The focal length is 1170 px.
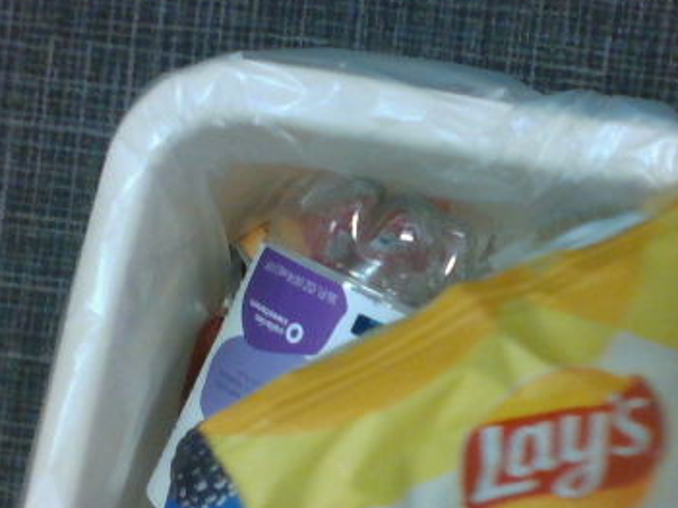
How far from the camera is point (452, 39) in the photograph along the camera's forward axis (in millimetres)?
317

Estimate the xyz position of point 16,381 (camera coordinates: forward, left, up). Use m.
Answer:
(0.327, 0.089, -0.035)

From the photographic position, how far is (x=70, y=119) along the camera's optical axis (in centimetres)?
32.5

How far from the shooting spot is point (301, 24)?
320 millimetres

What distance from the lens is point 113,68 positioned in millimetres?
324

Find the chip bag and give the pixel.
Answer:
(597,489)

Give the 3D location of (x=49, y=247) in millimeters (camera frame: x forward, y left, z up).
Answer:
(326, 80, 2)

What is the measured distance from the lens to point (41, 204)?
326mm

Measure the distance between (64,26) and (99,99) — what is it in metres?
0.022

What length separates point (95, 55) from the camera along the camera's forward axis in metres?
0.325

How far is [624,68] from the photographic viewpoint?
31.3cm

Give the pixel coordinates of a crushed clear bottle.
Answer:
[365, 245]

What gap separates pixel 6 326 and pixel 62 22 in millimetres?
85

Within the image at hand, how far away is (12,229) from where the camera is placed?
0.327 meters
